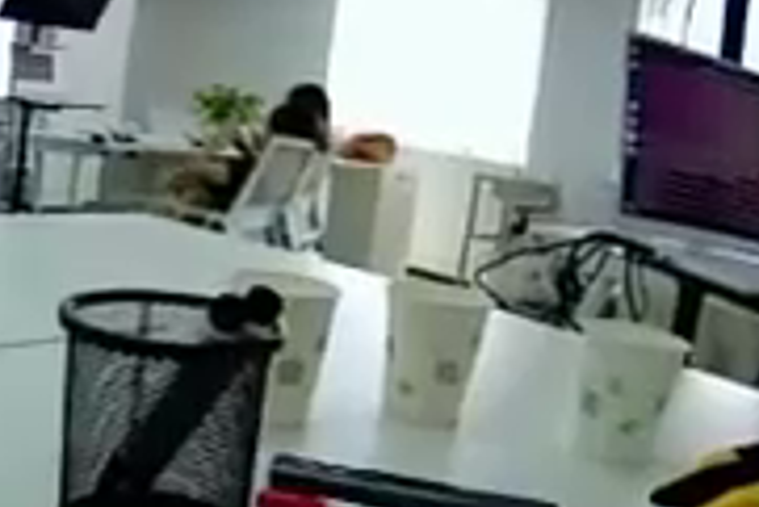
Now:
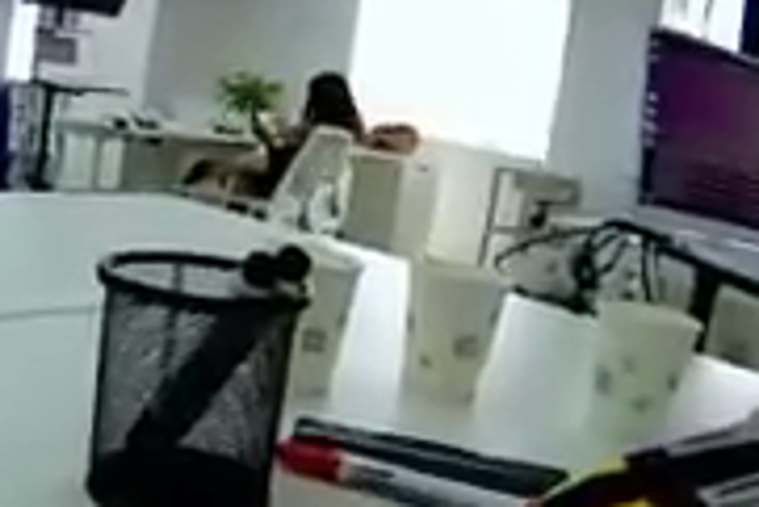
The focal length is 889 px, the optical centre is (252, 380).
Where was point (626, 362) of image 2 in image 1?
[612, 382]
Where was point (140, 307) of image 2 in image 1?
[104, 355]
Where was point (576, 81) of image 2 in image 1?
[554, 88]
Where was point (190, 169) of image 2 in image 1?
[168, 182]
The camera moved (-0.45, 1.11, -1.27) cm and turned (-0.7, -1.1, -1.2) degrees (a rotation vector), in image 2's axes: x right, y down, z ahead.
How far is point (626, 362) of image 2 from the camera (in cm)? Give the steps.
Match in image 1: (612, 382)
Lens distortion: too large to triangulate
Depth ≈ 53.3 cm
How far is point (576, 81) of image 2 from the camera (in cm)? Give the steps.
Match in image 1: (554, 88)
Lens distortion: too large to triangulate
Depth ≈ 466.9 cm
